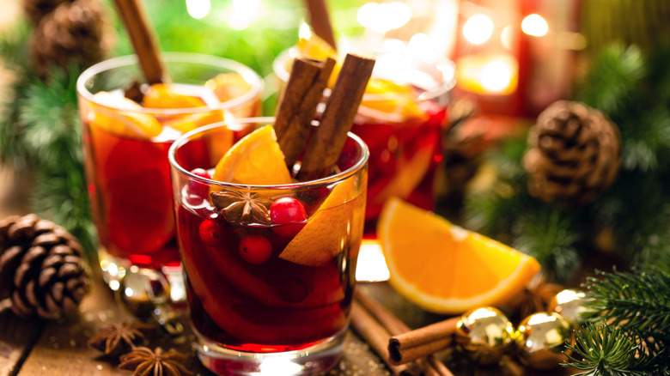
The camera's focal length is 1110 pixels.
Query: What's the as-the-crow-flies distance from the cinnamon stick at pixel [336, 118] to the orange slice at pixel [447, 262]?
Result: approximately 3.5 inches
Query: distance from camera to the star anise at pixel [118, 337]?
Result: approximately 16.6 inches
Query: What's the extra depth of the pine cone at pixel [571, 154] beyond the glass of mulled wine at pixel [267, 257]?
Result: approximately 4.2 inches
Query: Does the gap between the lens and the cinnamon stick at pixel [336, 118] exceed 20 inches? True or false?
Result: false
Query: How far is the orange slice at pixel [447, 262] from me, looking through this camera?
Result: approximately 18.1 inches
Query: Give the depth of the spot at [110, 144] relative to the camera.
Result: approximately 17.4 inches
